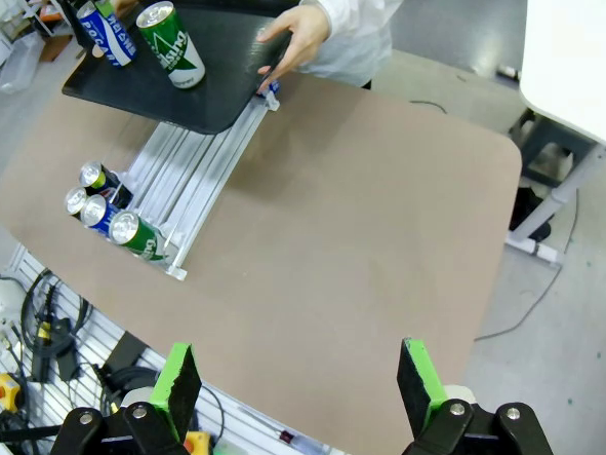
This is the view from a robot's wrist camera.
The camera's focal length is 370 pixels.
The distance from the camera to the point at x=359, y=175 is 24.5 in.
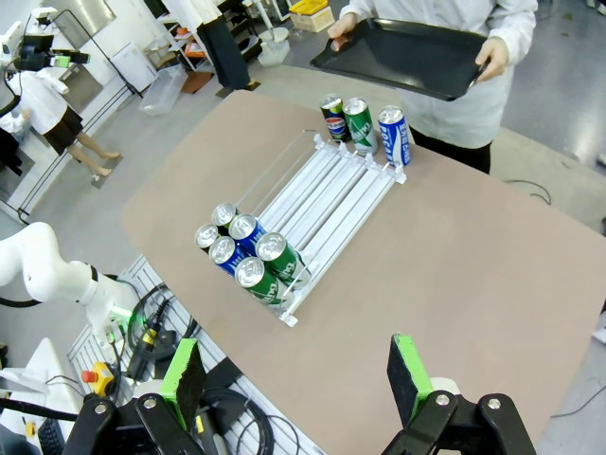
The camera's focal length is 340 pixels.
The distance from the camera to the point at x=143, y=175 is 102.9 in.
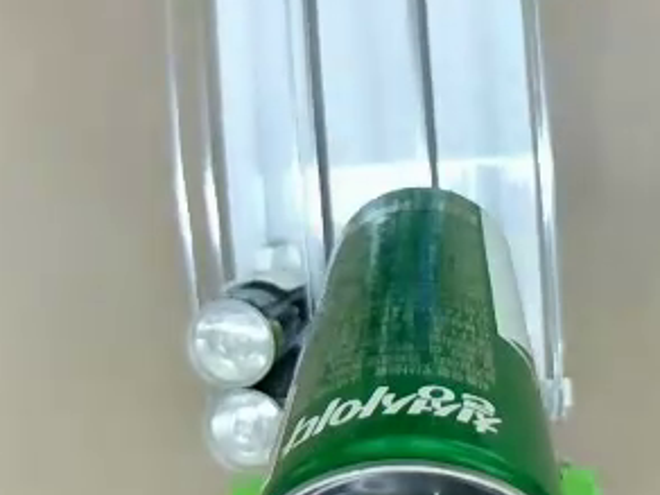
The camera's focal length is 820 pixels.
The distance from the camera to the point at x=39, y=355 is 25.0 in.
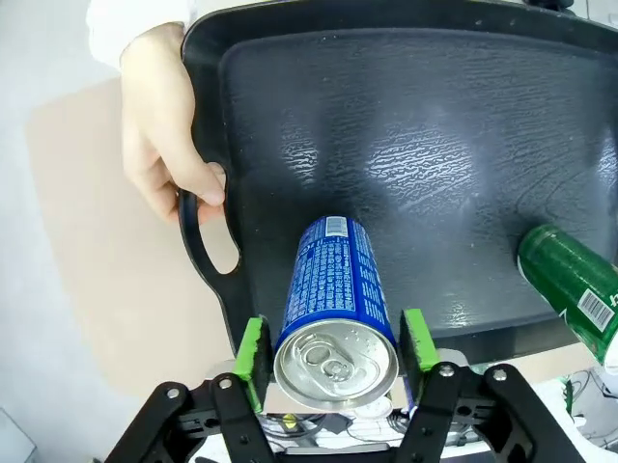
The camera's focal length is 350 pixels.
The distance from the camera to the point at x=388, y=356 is 5.1 in.
